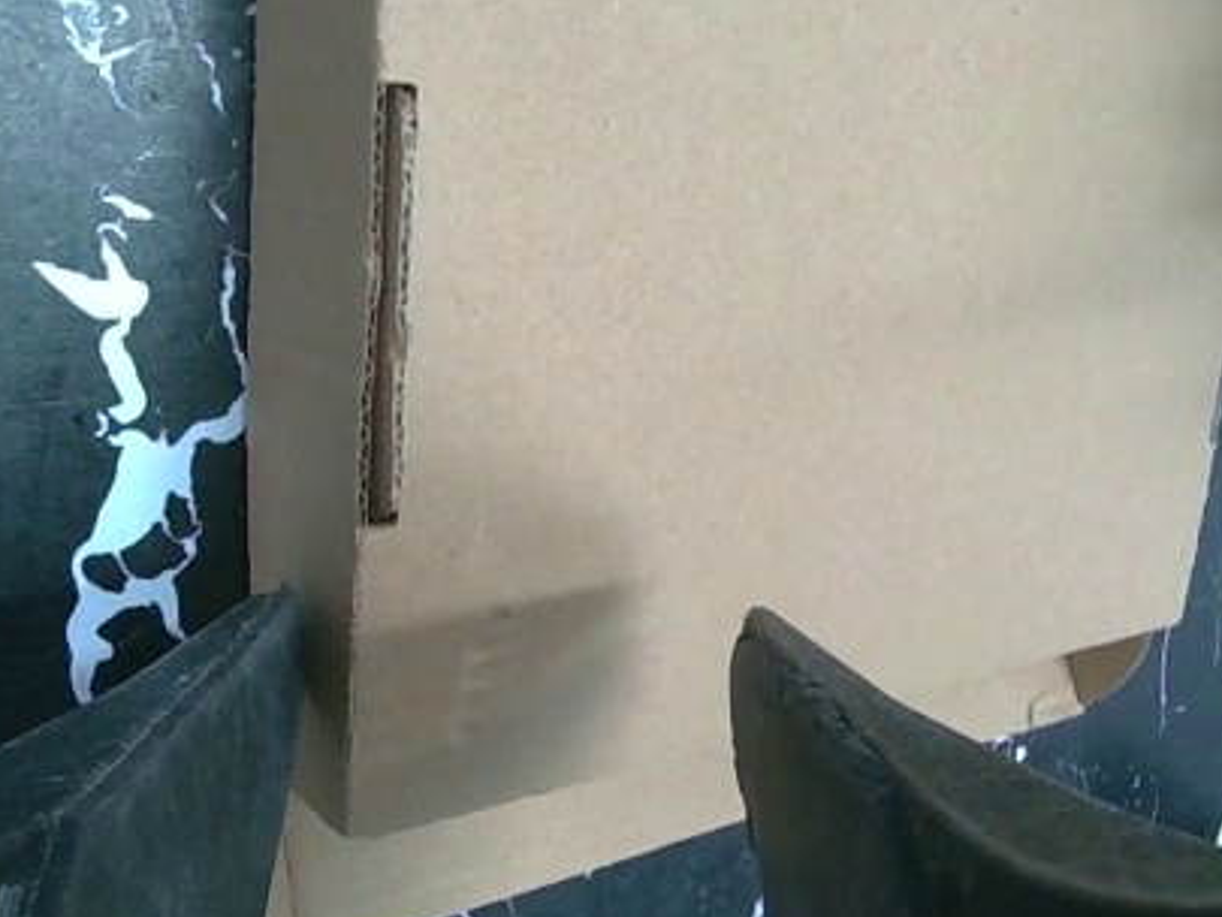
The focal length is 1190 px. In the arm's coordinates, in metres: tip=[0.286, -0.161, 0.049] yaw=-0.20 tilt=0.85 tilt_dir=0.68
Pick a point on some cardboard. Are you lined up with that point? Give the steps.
Cardboard: pixel (758, 188)
Going straight down, the gripper lands at: (505, 629)
Gap right in the image ≈ 0.040 m
Gap up in the image ≈ 0.054 m
Image right, in the arm's axes = (cos(yaw), sin(yaw)) = (cos(-0.20), sin(-0.20)) = (0.980, -0.199)
Image up, in the arm's axes = (-sin(yaw), cos(yaw)) = (0.199, 0.980)
Move = gap right × image right + gap up × image up = 0.040 × (0.980, -0.199) + 0.054 × (0.199, 0.980) = (0.050, 0.045) m
New position = tip + move = (0.286, -0.161) + (0.050, 0.045) = (0.336, -0.116) m
Length of the move = √(0.050² + 0.045²) = 0.067 m
Lined up (within 0.02 m)? 0.067 ≥ 0.02, so no
